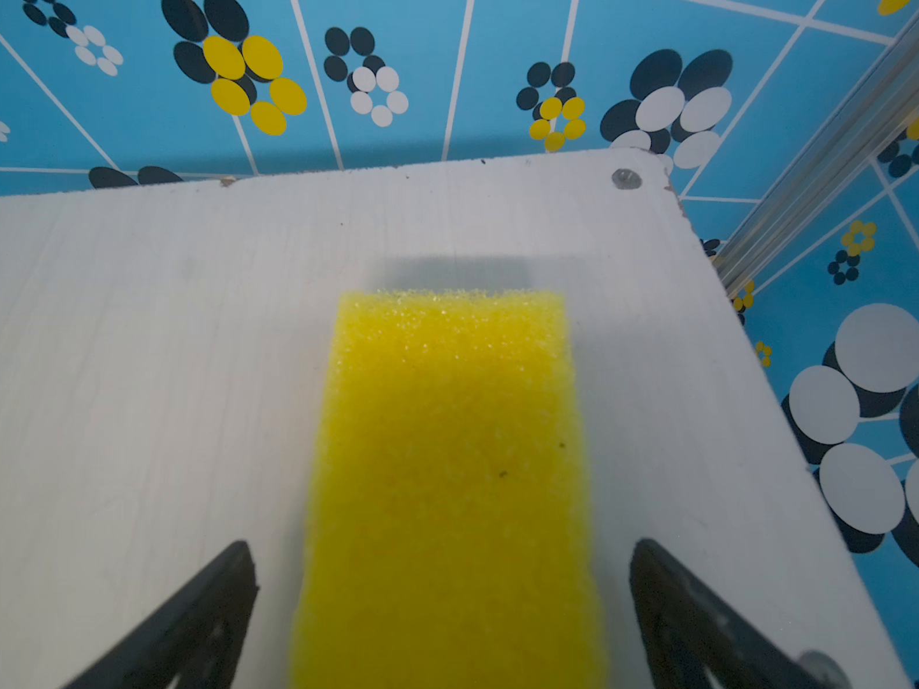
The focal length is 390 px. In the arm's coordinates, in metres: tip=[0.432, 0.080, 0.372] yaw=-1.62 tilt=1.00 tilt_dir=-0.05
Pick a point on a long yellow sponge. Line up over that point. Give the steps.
Long yellow sponge: pixel (450, 422)
Where the gripper would land: (437, 559)
Gap right in the picture ≈ 0.004 m
Gap up in the picture ≈ 0.029 m
Picture right, in the arm's axes = (cos(yaw), sin(yaw)) = (cos(-1.62), sin(-1.62)) = (-0.049, -0.999)
Picture up, in the arm's axes = (-sin(yaw), cos(yaw)) = (0.999, -0.049)
Move = gap right × picture right + gap up × picture up = 0.004 × (-0.049, -0.999) + 0.029 × (0.999, -0.049) = (0.029, -0.005) m
Goal = tip + move = (0.432, 0.080) + (0.029, -0.005) = (0.461, 0.075) m
Distance to move = √(0.029² + (-0.005)²) = 0.029 m
Lined up before moving (within 0.02 m)? 0.029 ≥ 0.02, so no
